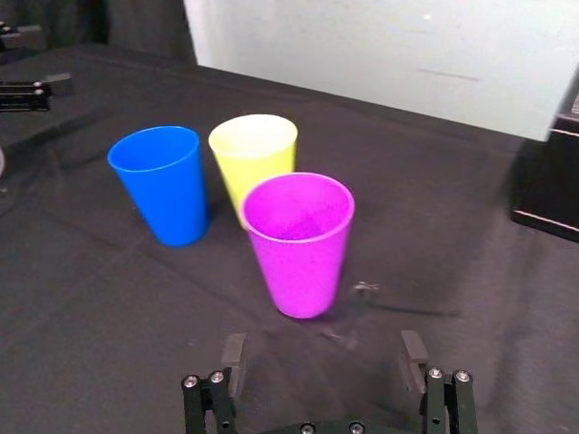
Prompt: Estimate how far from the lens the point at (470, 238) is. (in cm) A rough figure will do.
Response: 30

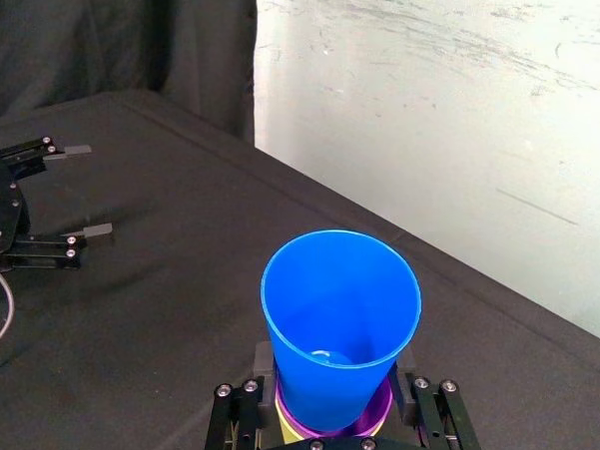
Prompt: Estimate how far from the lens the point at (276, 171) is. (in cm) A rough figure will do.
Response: 55

